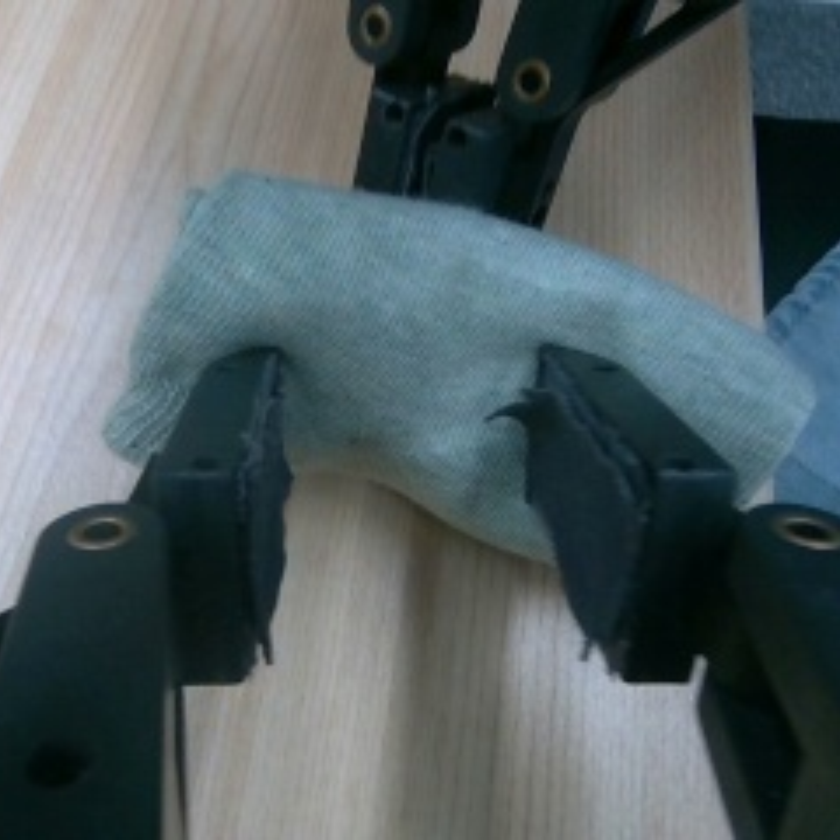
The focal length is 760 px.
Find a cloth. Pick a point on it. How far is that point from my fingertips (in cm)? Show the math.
Where the fingertips would meet: at (387, 387), depth ≈ 10.8 cm
Cloth: at (407, 295), depth ≈ 9.2 cm
Ahead = object depth − fingertip depth = 9.2 − 10.8 = -1.6 cm
Right of the fingertips ≈ 0.2 cm
Down from the fingertips ≈ -1.0 cm
Distance = √(ahead² + right² + down²) = √((-1.6)² + 0.2² + (-1.0)²) = 1.9 cm
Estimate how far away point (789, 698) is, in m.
0.058
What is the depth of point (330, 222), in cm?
8.9
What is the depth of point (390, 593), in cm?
13.0
